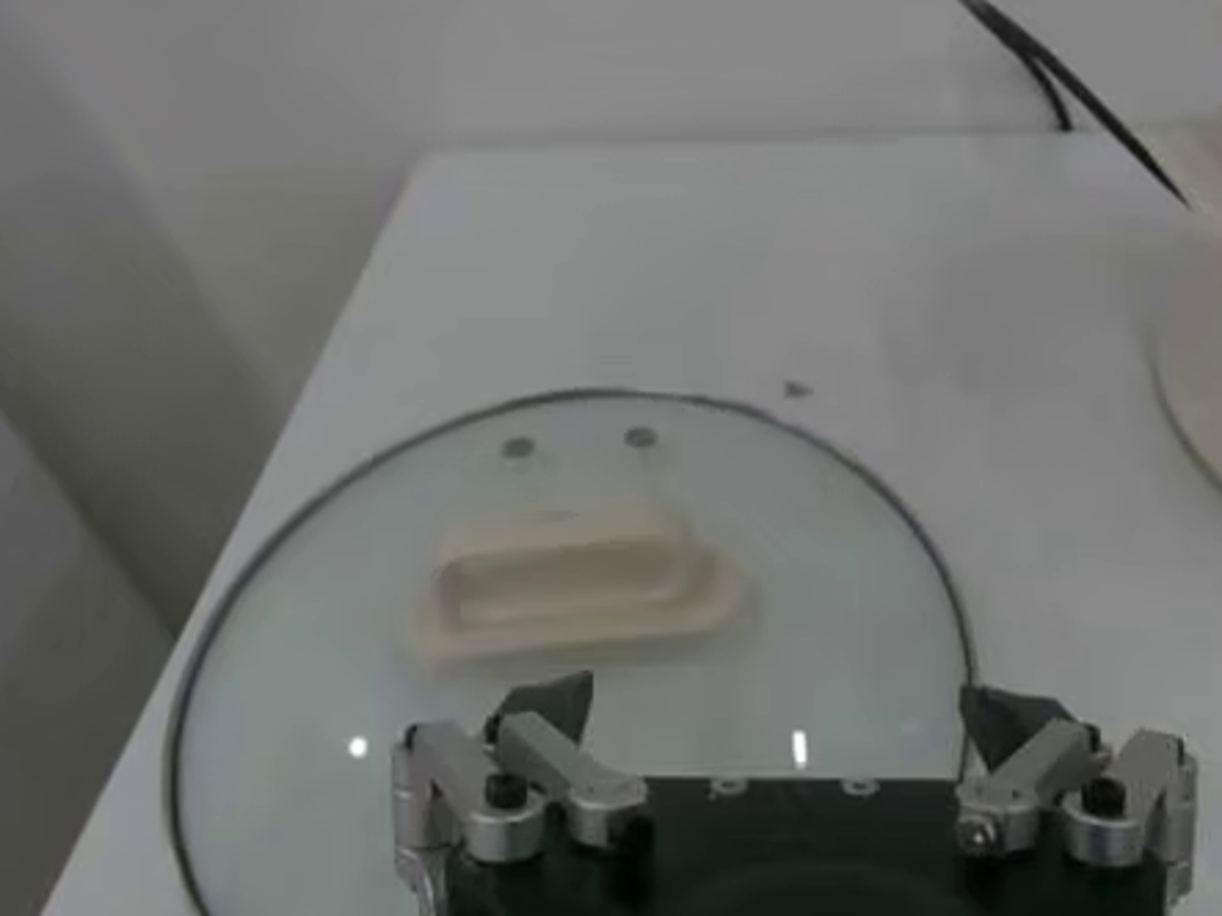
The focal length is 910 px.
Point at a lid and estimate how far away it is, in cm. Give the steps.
Pixel: (809, 691)
Edge pixels: (172, 801), (909, 520)
Size in pixels = √((909 - 172)² + (801 - 520)²) = 789 px
Real size ≈ 28.4 cm
Distance = focal length × real size / size in pixels = 910 × 28.4 / 789 = 32.8 cm
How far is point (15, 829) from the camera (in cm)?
62.8
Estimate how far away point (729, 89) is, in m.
0.608
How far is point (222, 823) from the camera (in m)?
0.288
